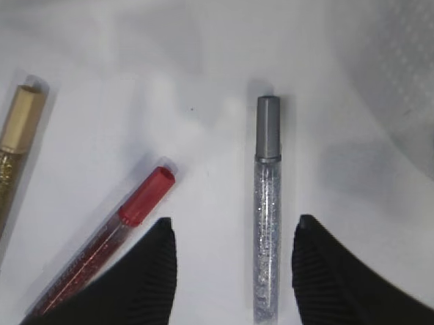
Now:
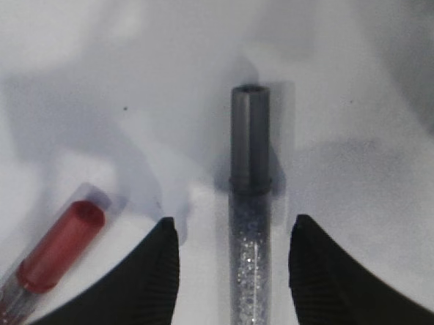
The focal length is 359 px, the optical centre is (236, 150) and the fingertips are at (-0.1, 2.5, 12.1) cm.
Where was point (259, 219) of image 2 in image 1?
[274, 179]
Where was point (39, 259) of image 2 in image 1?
[134, 202]
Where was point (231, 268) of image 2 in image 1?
[254, 211]
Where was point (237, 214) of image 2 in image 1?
[259, 175]
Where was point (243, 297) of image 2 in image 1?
[262, 235]
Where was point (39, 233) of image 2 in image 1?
[137, 184]
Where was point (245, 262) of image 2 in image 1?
[264, 207]
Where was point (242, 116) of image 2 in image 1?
[263, 112]
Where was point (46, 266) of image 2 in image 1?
[138, 207]
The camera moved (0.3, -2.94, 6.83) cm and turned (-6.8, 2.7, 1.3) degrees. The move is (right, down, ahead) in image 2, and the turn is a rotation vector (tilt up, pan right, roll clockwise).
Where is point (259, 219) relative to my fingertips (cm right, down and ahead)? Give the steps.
Match in image 1: (274, 179)
Lens distortion: small
With the camera's turn undone = (274, 179) rotated by (6.8, -2.7, -1.3) degrees = (257, 136)
Disparity in y = 136 - 219 = -83 px
Pixels from centre = 136 - 150 = -14 px
Depth = (focal length * move down - pixels from centre * move ahead) / disparity = (359 * (-2.94) - (-14) * 6.83) / (-83) = (-1055.46 - (-95.62)) / (-83) = -959.84 / (-83) = 11.6 cm
Right of the camera = (x - centre x) * depth / focal length = (259 - 236) * 11.6 / 359 = 0.7 cm
Down from the camera = (y - centre y) * depth / focal length = (219 - 150) * 11.6 / 359 = 2.2 cm
From the fingertips = (right, down, depth) - fingertips = (0.7, 2.2, 11.6) - (-0.1, 2.5, 12.1) = (0.8, -0.3, -0.5) cm
Between the fingers? yes
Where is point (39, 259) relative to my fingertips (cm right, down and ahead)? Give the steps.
Match in image 1: (134, 202)
Lens distortion: small
With the camera's turn undone = (134, 202) rotated by (6.8, -2.7, -1.3) degrees = (117, 162)
Disparity in y = 162 - 259 = -97 px
Pixels from centre = 162 - 150 = 12 px
Depth = (focal length * move down - pixels from centre * move ahead) / disparity = (359 * (-2.94) - 12 * 6.83) / (-97) = (-1055.46 - 81.96) / (-97) = -1137.42 / (-97) = 11.7 cm
Right of the camera = (x - centre x) * depth / focal length = (39 - 236) * 11.7 / 359 = -6.4 cm
Down from the camera = (y - centre y) * depth / focal length = (259 - 150) * 11.7 / 359 = 3.6 cm
From the fingertips = (right, down, depth) - fingertips = (-6.4, 3.6, 11.7) - (-0.1, 2.5, 12.1) = (-6.3, 1.1, -0.4) cm
Between the fingers? no
